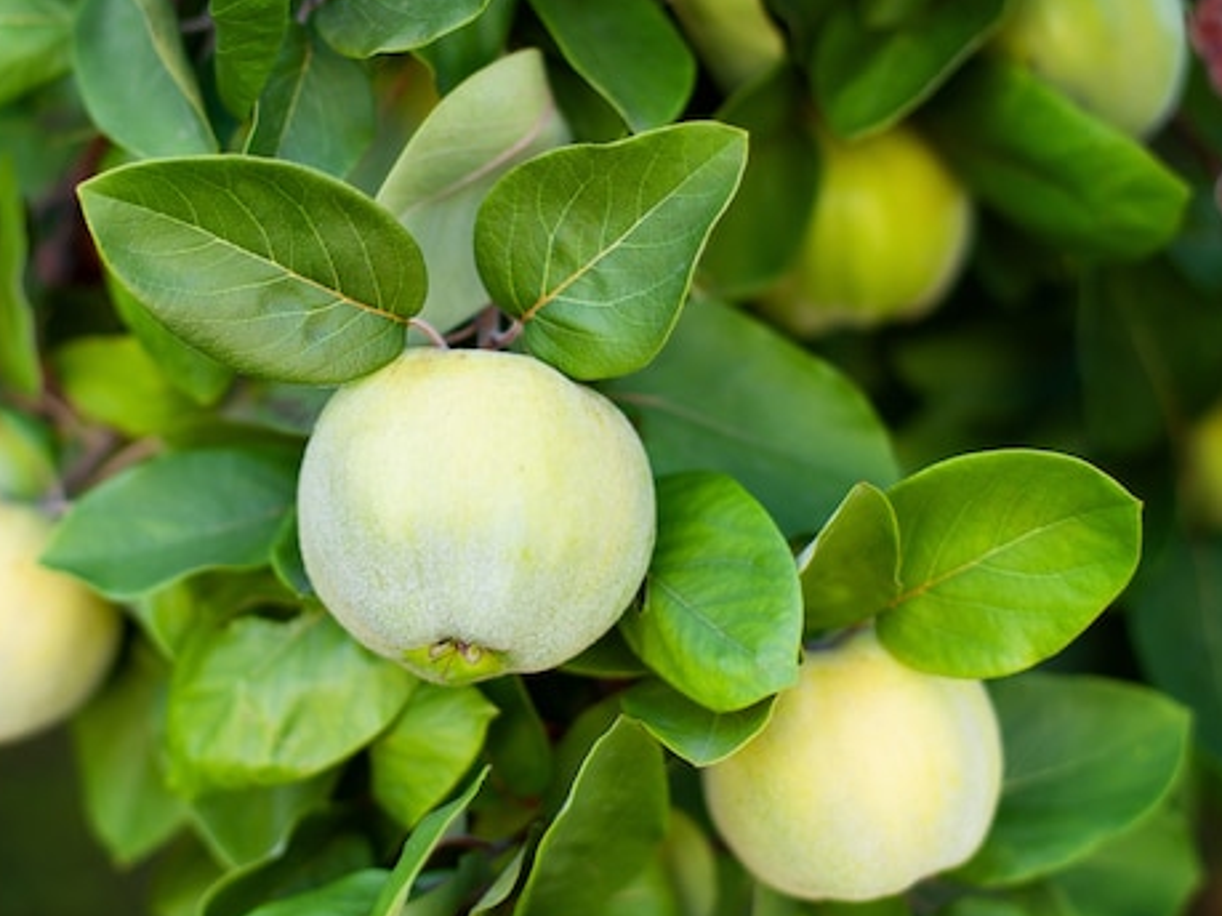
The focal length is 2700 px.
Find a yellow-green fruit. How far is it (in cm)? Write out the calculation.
Position in the image: (475, 512)
Opposite edges: (299, 483), (650, 544)
Apparent size = √((650 − 299)² + (544 − 483)²) = 356 px
Actual size ≈ 7.8 cm
Depth = focal length × actual size ÷ apparent size = 2700 × 7.8 ÷ 356 = 59.2 cm
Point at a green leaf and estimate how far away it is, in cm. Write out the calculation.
Position in the image: (259, 264)
Opposite edges: (81, 198), (411, 315)
Apparent size = √((411 − 81)² + (315 − 198)²) = 350 px
Actual size ≈ 7.7 cm
Depth = focal length × actual size ÷ apparent size = 2700 × 7.7 ÷ 350 = 59.4 cm
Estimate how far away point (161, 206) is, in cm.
57.6
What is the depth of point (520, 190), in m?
0.603
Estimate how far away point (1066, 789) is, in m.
0.719
